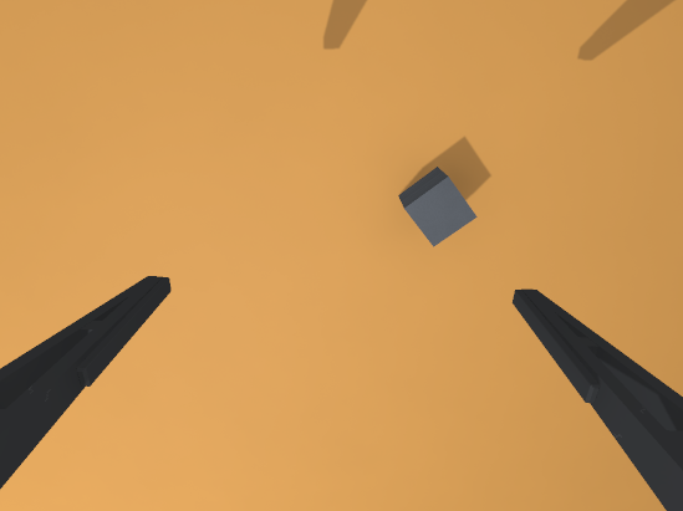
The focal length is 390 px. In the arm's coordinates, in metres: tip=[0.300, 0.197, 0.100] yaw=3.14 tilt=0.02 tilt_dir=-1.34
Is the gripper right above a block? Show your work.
Block: at (437, 207)
Spot straight below the gripper: (347, 196)
Gap right in the picture ≈ 0.044 m
Gap up in the picture ≈ 0.002 m
Picture right, in the arm's axes = (cos(yaw), sin(yaw)) = (cos(3.14), sin(3.14)) = (-1.000, 0.002)
Picture up, in the arm's axes = (-sin(yaw), cos(yaw)) = (-0.002, -1.000)
Move = gap right × picture right + gap up × picture up = 0.044 × (-1.000, 0.002) + 0.002 × (-0.002, -1.000) = (-0.044, -0.002) m
New position = tip + move = (0.300, 0.197) + (-0.044, -0.002) = (0.256, 0.195) m
Distance to move = √((-0.044)² + (-0.002)²) = 0.044 m
Lined up (within 0.02 m)? 0.044 ≥ 0.02, so no
